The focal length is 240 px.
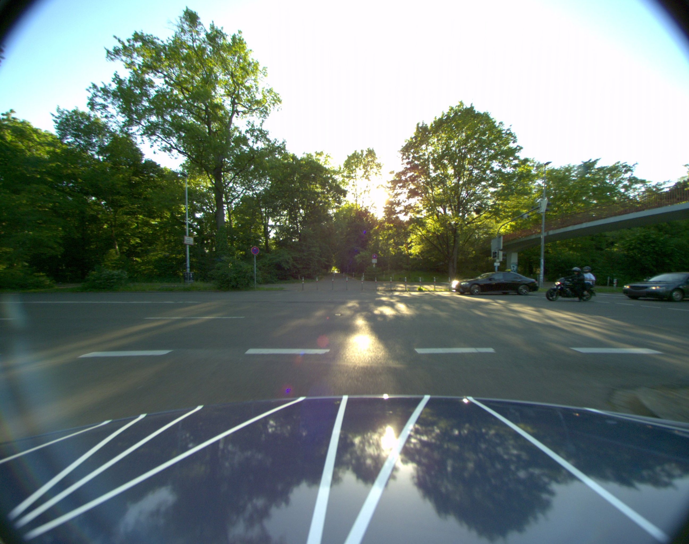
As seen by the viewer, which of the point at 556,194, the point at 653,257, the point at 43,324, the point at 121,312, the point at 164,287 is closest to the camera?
the point at 43,324

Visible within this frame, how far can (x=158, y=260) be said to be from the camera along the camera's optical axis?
25.3 m

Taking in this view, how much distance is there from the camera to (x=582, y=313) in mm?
8527

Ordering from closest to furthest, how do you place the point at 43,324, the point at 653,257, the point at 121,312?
the point at 43,324
the point at 121,312
the point at 653,257

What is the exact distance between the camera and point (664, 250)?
70.9 ft

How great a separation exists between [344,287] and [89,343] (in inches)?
673

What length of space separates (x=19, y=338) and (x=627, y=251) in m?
38.9

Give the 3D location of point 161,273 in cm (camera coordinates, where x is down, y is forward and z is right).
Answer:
(-10, 2582, -1965)

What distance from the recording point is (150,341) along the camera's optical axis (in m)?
5.54

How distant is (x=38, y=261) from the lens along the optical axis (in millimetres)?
25299

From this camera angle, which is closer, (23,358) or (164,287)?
(23,358)

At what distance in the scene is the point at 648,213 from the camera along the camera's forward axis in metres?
17.1

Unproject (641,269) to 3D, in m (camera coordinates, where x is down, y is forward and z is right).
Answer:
(-0.47, 22.98, 28.06)

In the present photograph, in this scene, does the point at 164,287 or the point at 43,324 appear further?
the point at 164,287

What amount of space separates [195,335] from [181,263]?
2487 centimetres

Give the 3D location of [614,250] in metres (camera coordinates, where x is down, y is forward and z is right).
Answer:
(-2.36, 23.21, 25.75)

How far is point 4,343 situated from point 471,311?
1258 cm

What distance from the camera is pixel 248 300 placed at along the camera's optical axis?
40.2 feet

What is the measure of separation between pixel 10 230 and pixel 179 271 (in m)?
11.4

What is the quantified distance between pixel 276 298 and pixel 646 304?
664 inches

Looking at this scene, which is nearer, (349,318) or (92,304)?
(349,318)

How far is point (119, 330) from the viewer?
6.48 meters

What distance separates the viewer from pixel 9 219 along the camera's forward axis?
636 inches
